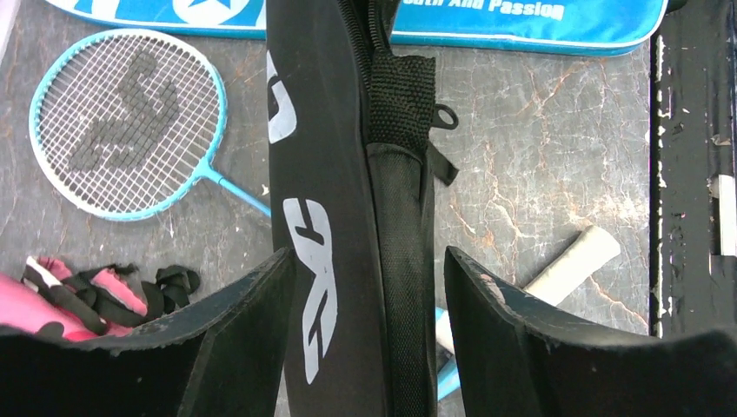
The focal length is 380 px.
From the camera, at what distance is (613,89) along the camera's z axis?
0.348 m

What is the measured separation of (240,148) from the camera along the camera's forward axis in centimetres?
37.9

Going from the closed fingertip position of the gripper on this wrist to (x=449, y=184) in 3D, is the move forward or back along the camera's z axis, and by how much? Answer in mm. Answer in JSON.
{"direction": "forward", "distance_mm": 198}

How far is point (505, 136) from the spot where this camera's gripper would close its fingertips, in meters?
0.252

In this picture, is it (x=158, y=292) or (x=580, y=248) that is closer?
(x=580, y=248)

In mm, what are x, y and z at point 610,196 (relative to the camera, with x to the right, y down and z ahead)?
(209, -12, 330)

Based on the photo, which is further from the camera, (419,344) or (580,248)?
(580,248)

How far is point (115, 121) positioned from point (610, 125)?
491 millimetres

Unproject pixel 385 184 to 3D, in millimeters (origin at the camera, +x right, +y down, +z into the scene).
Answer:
(3, -8, 117)

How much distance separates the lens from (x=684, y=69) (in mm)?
343

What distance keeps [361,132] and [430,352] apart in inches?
2.90

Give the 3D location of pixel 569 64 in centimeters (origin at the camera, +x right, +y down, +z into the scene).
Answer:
(18.7, -13.9, 35.7)

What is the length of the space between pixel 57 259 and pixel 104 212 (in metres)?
0.075

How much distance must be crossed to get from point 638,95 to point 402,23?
23.1cm

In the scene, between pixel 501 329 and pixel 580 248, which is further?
pixel 580 248

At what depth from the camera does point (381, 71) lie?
11.7cm

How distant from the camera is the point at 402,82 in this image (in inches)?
4.58

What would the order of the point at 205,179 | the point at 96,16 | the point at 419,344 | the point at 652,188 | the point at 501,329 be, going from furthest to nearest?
the point at 96,16, the point at 205,179, the point at 652,188, the point at 419,344, the point at 501,329

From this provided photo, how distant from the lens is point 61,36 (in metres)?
0.431

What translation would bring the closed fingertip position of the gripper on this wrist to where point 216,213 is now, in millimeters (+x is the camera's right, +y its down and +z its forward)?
(-153, -15, 220)

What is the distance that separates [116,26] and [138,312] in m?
0.312

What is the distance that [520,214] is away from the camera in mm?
336

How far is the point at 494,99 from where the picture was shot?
0.359m

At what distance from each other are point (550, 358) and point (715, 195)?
1.223ft

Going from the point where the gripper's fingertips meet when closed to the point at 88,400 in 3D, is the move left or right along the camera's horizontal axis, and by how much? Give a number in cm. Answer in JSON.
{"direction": "left", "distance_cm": 3.3}

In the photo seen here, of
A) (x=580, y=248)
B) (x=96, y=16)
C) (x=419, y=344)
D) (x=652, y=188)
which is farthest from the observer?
(x=96, y=16)

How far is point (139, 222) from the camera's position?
0.377m
